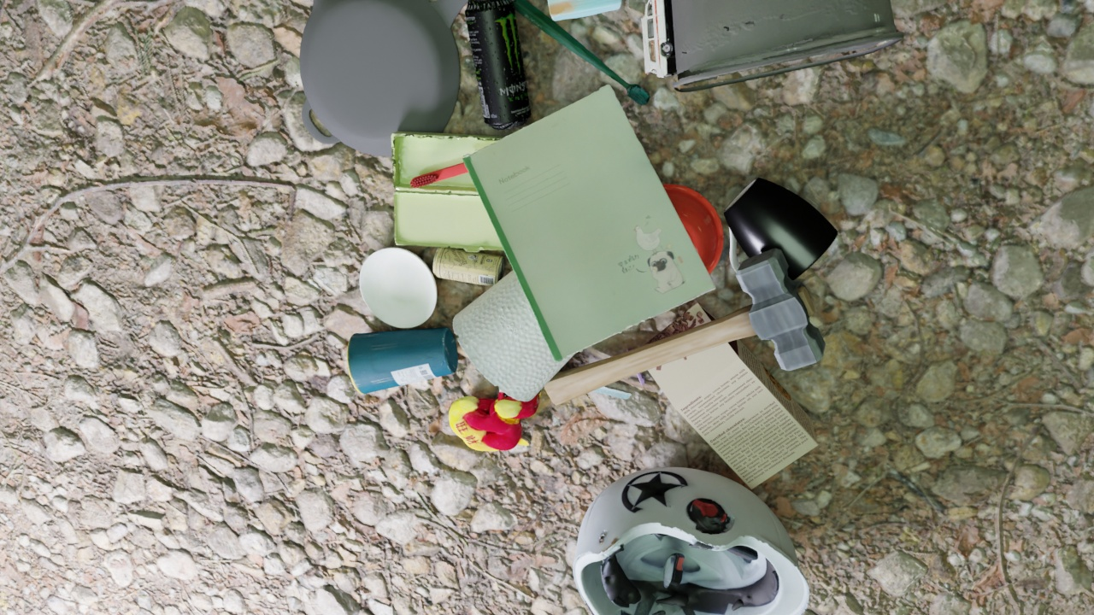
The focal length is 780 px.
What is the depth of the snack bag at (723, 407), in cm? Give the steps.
Opposite edges: (664, 329), (791, 463)
Actual size across the line of sight ~ 21.6 cm
Size in the image = sqrt((791 - 664)**2 + (463 - 329)**2) = 185 px
Distance from the camera = focal length * actual size / size in the image = 780 * 21.6 / 185 = 91.1 cm
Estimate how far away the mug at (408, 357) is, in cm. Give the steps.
Opposite edges: (347, 364), (457, 353)
Actual size across the line of sight ~ 13.8 cm
Size in the image = sqrt((457 - 347)**2 + (364 - 353)**2) = 111 px
Distance from the camera = focal length * actual size / size in the image = 780 * 13.8 / 111 = 97.0 cm
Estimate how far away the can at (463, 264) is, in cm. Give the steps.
Opposite edges: (432, 262), (501, 271)
Actual size across the line of sight ~ 8.2 cm
Size in the image = sqrt((501 - 432)**2 + (271 - 262)**2) = 70 px
Distance from the camera = focal length * actual size / size in the image = 780 * 8.2 / 70 = 91.4 cm
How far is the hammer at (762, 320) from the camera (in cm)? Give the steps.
Opposite edges: (539, 408), (809, 300)
Actual size across the line of sight ~ 32.1 cm
Size in the image = sqrt((809 - 539)**2 + (408 - 300)**2) = 291 px
Distance from the camera = focal length * actual size / size in the image = 780 * 32.1 / 291 = 86.0 cm
